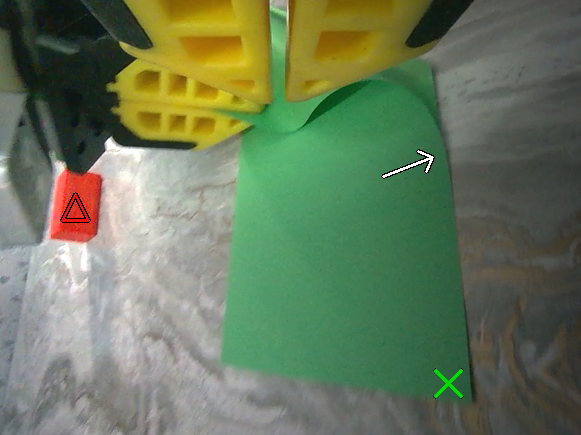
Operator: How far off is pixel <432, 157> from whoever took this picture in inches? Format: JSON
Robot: {"result_in": 4.3}
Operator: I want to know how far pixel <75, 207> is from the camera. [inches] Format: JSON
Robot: {"result_in": 12.0}
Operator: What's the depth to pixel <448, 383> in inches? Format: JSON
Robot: {"result_in": 3.7}
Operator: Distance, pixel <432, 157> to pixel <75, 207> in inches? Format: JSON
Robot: {"result_in": 11.8}
